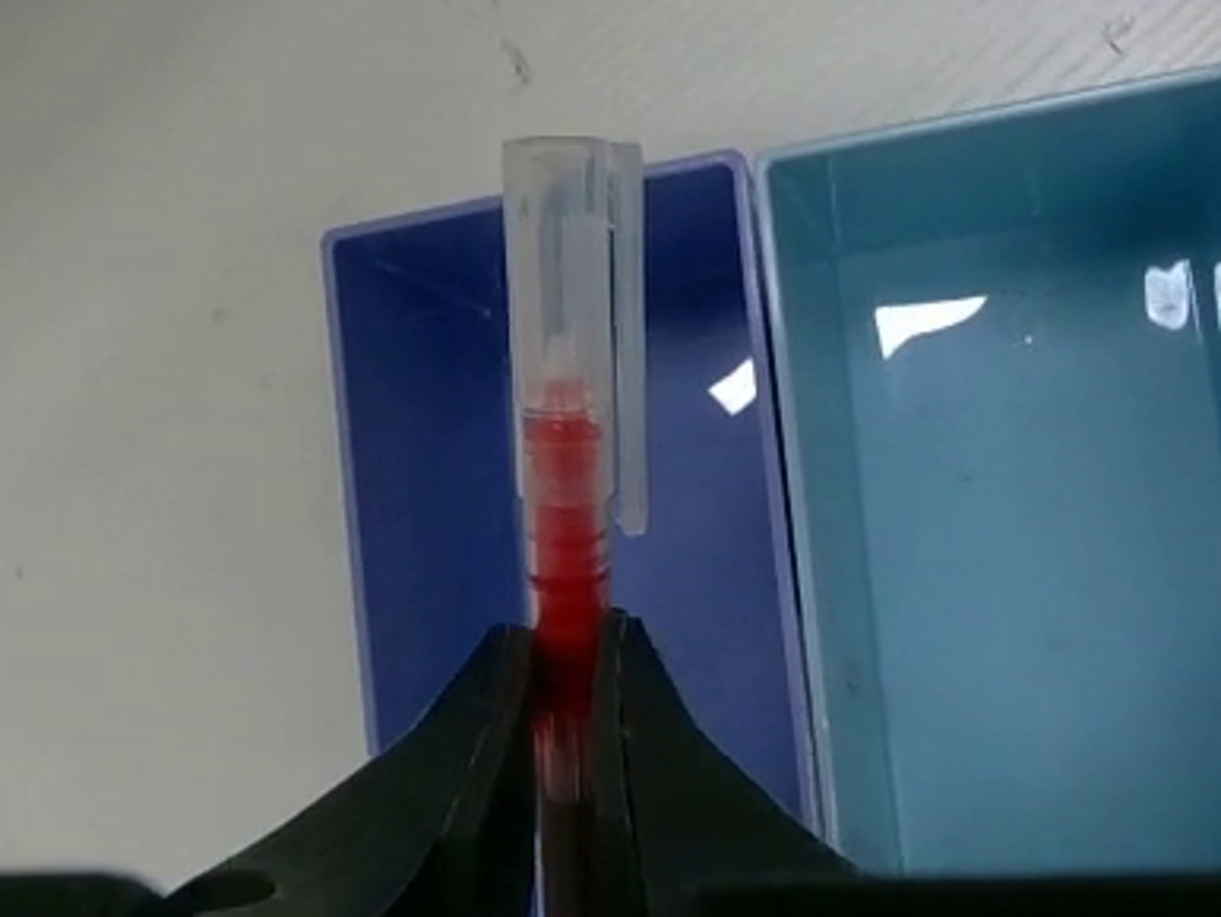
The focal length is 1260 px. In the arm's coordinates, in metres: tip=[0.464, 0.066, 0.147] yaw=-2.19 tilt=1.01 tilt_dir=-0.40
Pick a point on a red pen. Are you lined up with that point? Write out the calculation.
Red pen: pixel (570, 191)
Where the gripper would land if it went straight down: (774, 631)
Gap right in the picture: about 0.006 m (as if seen from straight overhead; perspective puts the point's pixel left of the landing spot)
Gap up in the picture: about 0.051 m
Picture right, in the arm's axes = (cos(yaw), sin(yaw)) = (cos(-2.19), sin(-2.19)) = (-0.580, -0.814)
Picture up, in the arm's axes = (-sin(yaw), cos(yaw)) = (0.814, -0.580)
Move = gap right * picture right + gap up * picture up = 0.006 * (-0.580, -0.814) + 0.051 * (0.814, -0.580) = (0.038, -0.034) m
Target = tip + move = (0.464, 0.066) + (0.038, -0.034) = (0.502, 0.032) m
Distance to move = sqrt(0.038^2 + (-0.034)^2) = 0.051 m
Lined up (within 0.02 m)? 0.051 >= 0.02, so no
